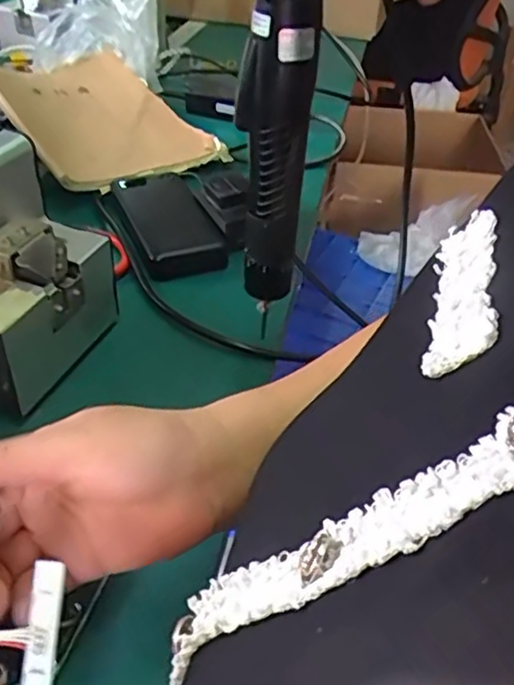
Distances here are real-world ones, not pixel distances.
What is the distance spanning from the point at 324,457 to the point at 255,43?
242 millimetres

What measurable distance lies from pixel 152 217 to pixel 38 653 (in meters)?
0.437

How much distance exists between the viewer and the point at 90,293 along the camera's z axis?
18.33 inches

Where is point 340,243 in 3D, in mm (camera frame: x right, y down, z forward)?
(179, -212, 1405)

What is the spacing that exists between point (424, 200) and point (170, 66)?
31.02 inches

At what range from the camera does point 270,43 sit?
0.369m

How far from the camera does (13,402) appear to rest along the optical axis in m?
0.430

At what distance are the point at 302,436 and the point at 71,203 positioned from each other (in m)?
0.446

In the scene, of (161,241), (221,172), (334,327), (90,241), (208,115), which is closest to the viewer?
(90,241)

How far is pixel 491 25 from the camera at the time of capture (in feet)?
6.919

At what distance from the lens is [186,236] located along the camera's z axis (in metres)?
0.585

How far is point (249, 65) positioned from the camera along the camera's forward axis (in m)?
0.384

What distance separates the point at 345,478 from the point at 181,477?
72mm

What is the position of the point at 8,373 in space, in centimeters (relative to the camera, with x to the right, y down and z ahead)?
(-15.8, 2.0, 41.3)

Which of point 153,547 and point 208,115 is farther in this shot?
point 208,115

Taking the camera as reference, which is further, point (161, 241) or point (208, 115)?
point (208, 115)

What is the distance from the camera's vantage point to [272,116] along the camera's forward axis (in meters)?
0.390

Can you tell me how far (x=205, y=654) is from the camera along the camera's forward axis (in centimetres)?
21.0

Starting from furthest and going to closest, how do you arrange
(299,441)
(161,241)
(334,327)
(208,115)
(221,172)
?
(334,327), (208,115), (221,172), (161,241), (299,441)

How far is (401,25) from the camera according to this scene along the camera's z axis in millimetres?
1701

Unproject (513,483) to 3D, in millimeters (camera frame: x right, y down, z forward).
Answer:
(58, 32, 150)

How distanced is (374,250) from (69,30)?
691mm

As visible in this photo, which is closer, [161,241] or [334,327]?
[161,241]
